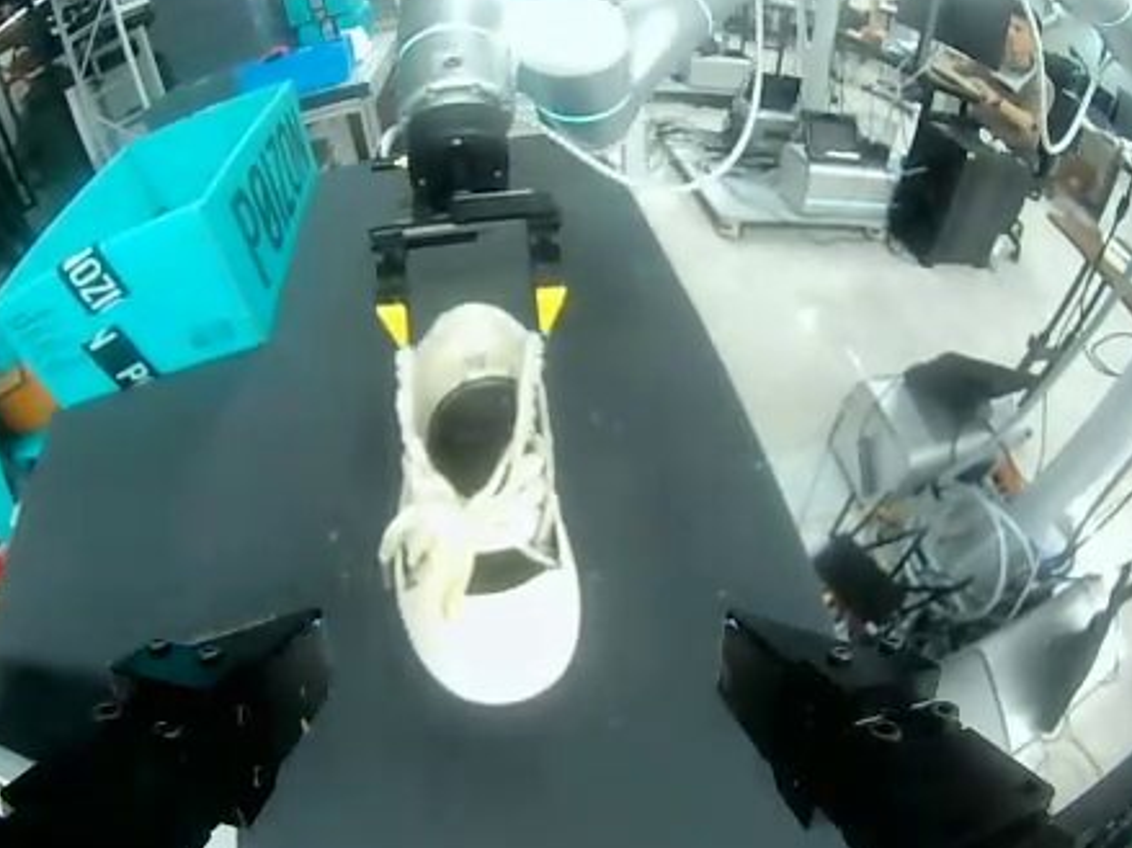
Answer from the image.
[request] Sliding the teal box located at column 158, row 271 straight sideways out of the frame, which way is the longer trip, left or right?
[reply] Right.
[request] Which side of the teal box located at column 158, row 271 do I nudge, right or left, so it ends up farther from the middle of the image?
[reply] Right.
